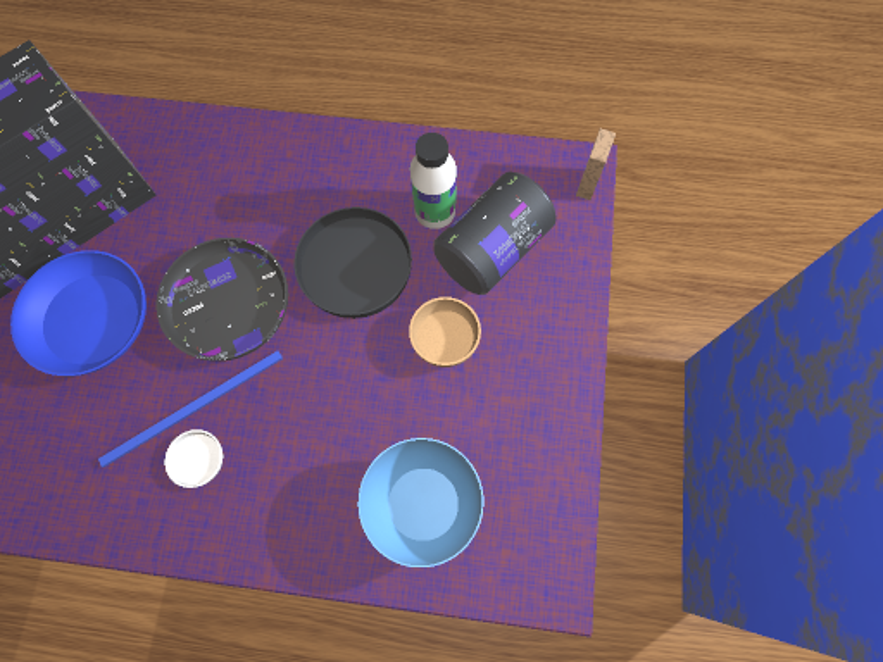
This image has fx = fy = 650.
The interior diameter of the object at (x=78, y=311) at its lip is 12.9 centimeters.
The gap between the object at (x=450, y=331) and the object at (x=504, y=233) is 1.7 centimeters.
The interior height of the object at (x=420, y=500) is 5.0 centimeters.
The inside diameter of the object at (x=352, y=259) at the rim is 11.8 centimeters.
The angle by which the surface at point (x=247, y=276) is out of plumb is 90 degrees.
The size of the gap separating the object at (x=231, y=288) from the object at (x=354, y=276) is 1.0 centimeters.
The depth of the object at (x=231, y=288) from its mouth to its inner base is 1.8 centimeters.
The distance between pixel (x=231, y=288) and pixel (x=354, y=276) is 12.7 centimeters.
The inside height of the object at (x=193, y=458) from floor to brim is 0.7 centimeters.
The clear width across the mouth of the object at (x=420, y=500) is 10.6 centimeters.
